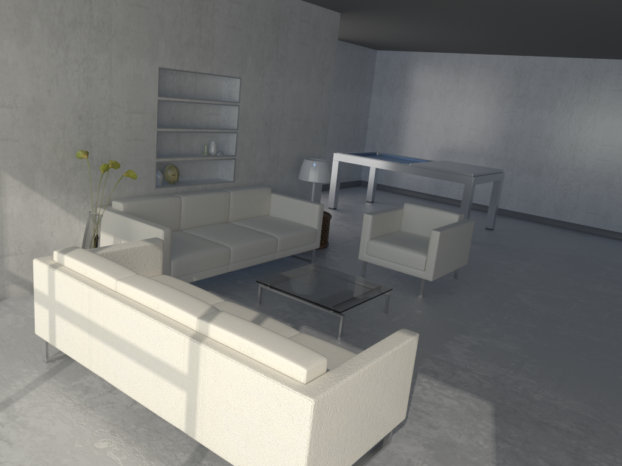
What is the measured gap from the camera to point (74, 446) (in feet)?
7.66

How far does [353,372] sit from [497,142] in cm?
753

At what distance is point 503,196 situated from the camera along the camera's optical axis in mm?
8752

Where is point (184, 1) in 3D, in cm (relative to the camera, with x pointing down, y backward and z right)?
(-187, -435, -102)

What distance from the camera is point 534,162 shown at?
839 centimetres

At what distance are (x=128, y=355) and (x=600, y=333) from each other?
11.8 feet

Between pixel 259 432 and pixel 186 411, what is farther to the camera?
pixel 186 411

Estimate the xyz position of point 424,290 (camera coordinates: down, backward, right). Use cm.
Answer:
(51, -481, 101)

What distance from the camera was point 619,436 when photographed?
9.31 feet

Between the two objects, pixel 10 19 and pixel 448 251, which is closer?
pixel 10 19

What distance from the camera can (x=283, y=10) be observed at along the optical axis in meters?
5.28

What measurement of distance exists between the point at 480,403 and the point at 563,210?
6.10 m

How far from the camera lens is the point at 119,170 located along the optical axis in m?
4.23

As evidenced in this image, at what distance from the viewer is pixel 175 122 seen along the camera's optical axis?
190 inches

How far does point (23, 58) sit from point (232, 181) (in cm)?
217

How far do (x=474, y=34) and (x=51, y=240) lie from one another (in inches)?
210

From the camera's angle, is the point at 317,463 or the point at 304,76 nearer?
the point at 317,463

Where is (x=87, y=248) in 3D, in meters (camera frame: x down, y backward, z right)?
(0.10, -3.64, -1.51)

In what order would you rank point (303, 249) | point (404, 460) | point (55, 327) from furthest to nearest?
point (303, 249) → point (55, 327) → point (404, 460)

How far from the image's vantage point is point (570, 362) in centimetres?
366

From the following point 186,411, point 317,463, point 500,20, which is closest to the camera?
point 317,463

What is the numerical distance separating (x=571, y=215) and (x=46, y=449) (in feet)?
25.8

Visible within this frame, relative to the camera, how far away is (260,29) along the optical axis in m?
5.10
